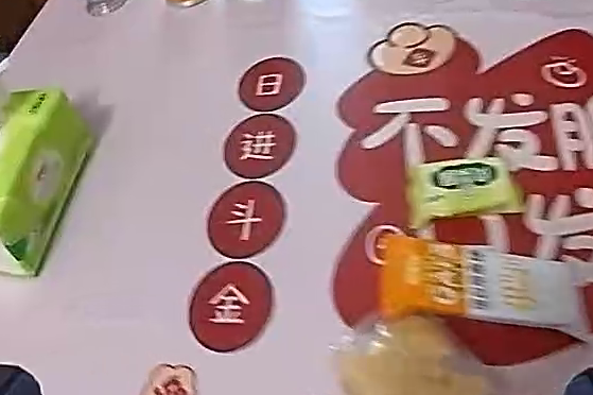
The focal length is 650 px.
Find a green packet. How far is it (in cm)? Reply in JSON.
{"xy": [456, 187], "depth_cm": 40.1}
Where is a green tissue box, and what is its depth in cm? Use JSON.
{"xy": [3, 177], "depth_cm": 40.6}
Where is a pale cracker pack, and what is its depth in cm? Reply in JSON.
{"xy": [405, 391], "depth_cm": 31.4}
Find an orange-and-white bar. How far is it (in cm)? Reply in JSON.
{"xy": [467, 284], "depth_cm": 33.2}
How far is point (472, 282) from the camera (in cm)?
33.4
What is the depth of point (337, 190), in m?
0.436
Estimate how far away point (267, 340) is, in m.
0.375
